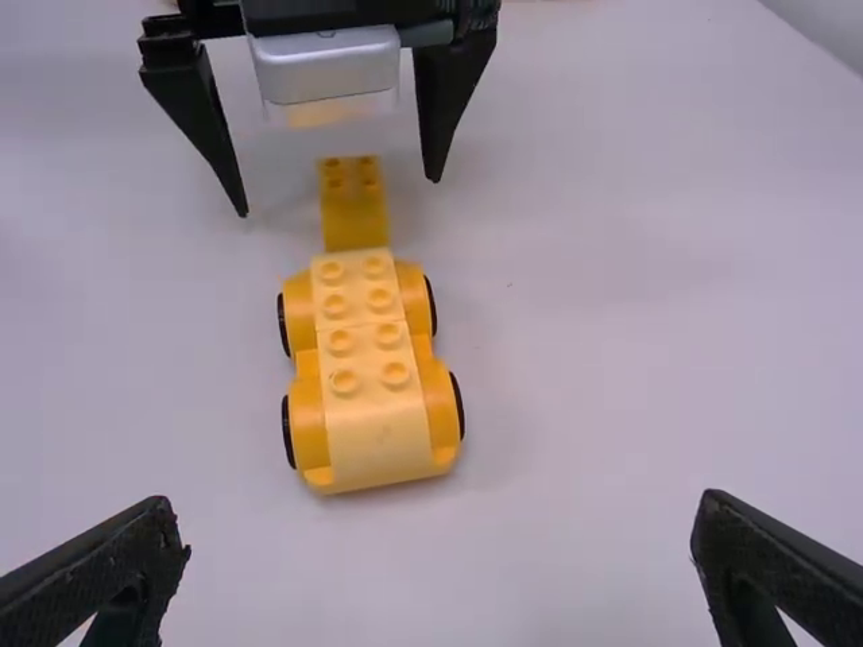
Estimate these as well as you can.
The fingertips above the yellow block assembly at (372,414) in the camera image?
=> No.
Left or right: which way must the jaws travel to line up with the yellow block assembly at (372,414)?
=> The answer is left.
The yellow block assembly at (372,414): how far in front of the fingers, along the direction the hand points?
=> Close to 67 mm.
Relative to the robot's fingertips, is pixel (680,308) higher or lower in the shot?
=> In the shot, pixel (680,308) appears higher than the robot's fingertips.
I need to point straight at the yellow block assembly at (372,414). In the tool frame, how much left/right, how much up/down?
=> Move 20 mm left and 24 mm down.
